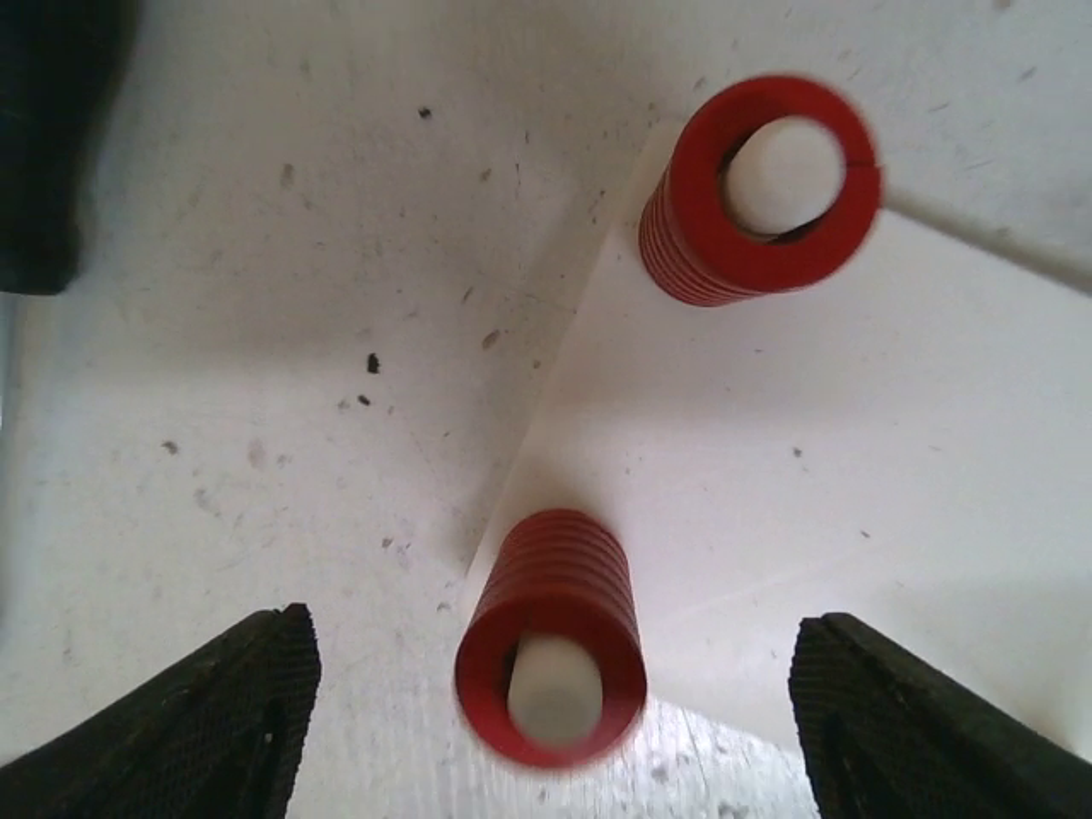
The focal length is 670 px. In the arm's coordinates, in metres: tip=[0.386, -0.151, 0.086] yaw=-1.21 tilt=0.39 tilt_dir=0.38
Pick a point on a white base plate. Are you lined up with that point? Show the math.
White base plate: at (862, 444)
Going straight down, the gripper lands at: (561, 651)
Gap right in the picture ≈ 0.067 m
Gap up in the picture ≈ 0.024 m
Picture right, in the arm's axes = (cos(yaw), sin(yaw)) = (cos(-1.21), sin(-1.21)) = (0.353, -0.936)
Picture up, in the arm's axes = (-sin(yaw), cos(yaw)) = (0.936, 0.353)
Move = gap right × picture right + gap up × picture up = 0.067 × (0.353, -0.936) + 0.024 × (0.936, 0.353) = (0.046, -0.054) m
New position = tip + move = (0.386, -0.151) + (0.046, -0.054) = (0.432, -0.205) m
Distance to move = √(0.046² + (-0.054)²) = 0.071 m
Lined up (within 0.02 m)? 0.071 ≥ 0.02, so no
